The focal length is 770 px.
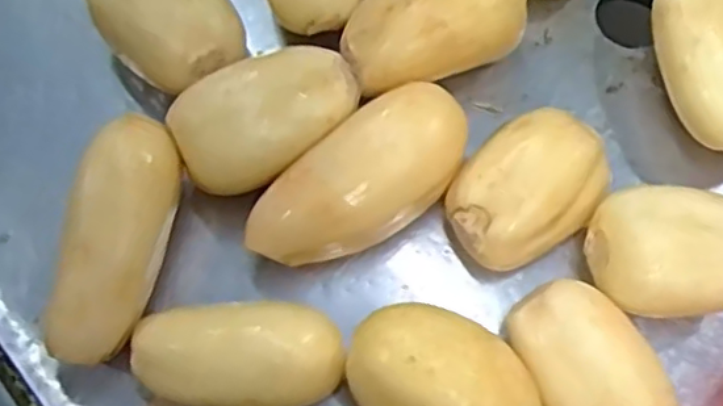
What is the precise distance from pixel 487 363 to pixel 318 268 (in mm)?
147

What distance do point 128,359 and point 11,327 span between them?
0.088m

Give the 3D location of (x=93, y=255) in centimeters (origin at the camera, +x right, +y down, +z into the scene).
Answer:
(-16.5, 3.3, 48.4)

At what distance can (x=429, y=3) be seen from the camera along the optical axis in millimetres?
530

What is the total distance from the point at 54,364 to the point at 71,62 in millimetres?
238

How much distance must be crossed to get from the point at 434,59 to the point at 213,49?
15.6 cm

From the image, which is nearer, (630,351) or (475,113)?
(630,351)

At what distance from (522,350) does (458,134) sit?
5.83 inches

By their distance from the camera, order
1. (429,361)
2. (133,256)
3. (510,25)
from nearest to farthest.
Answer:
(429,361) → (133,256) → (510,25)

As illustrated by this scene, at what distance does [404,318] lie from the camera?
47.1cm

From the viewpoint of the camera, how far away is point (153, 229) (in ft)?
1.671

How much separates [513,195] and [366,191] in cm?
9.7

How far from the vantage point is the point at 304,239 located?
515 millimetres

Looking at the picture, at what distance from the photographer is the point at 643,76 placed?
0.590m

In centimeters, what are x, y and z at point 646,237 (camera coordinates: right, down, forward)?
(18.0, 2.2, 47.7)

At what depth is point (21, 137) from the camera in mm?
593

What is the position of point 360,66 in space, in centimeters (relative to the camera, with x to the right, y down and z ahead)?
(0.0, -9.8, 55.1)

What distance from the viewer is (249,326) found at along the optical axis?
489 mm

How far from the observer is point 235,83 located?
51.3 cm

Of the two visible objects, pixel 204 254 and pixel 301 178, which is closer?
pixel 301 178

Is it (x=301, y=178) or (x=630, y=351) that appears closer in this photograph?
(x=630, y=351)

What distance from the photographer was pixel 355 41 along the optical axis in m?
0.556

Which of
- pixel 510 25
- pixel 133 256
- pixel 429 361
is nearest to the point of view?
pixel 429 361
